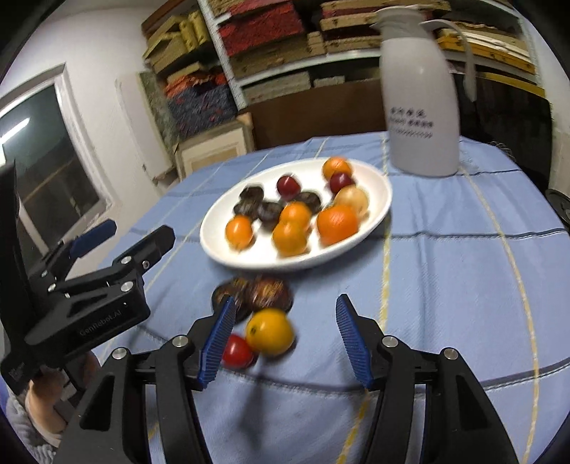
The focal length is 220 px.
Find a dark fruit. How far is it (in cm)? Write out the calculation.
Pixel: (288, 186)
Edge pixels: (279, 194), (296, 180)
Span in pixels = sqrt((296 - 279)**2 + (194 - 180)**2) = 22 px
Physical span ~ 3.2 cm
Depth = focal length * physical span / span in pixels = 220 * 3.2 / 22 = 32.0 cm
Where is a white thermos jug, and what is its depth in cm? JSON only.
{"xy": [418, 87], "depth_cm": 21.5}
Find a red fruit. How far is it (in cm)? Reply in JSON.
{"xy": [238, 355], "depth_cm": 15.0}
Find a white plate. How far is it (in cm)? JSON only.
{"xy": [216, 223], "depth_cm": 30.9}
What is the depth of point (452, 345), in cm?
11.8
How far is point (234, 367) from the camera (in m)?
0.149
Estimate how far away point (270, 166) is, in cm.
50.4
